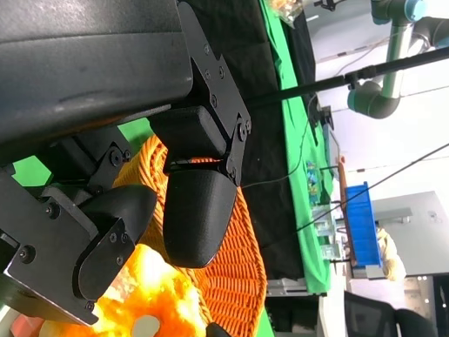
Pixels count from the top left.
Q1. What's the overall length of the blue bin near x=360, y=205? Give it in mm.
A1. approximately 261 mm

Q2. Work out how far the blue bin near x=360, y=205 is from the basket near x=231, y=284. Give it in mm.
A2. approximately 727 mm

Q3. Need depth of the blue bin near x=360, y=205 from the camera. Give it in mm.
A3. approximately 1070 mm

